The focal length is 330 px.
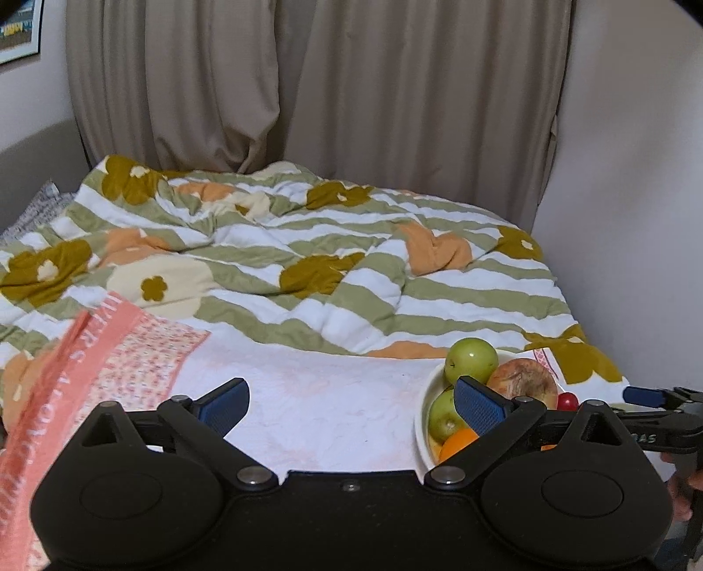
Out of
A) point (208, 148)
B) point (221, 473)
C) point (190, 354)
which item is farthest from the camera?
point (208, 148)

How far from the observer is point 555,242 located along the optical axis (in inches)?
41.69

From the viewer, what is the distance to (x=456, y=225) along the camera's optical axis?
1018 mm

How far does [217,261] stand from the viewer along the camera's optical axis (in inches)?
29.64

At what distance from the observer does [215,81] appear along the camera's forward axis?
92.5 cm

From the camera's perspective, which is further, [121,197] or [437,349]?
[121,197]

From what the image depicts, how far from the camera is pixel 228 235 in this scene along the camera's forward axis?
84.2cm

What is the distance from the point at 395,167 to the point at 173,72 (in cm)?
100.7

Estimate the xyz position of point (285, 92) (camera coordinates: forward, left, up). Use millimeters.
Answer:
(1041, 252, 817)

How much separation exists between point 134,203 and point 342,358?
865 millimetres

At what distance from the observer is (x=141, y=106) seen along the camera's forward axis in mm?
985

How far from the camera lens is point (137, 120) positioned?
3.353 ft

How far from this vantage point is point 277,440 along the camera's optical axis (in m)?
0.288

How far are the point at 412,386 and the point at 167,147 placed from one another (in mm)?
1345

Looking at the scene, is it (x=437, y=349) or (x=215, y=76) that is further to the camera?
(x=215, y=76)

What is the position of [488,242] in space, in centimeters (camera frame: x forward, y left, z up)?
(94.5, -42.4, 20.1)

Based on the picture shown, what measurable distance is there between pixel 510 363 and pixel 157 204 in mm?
987
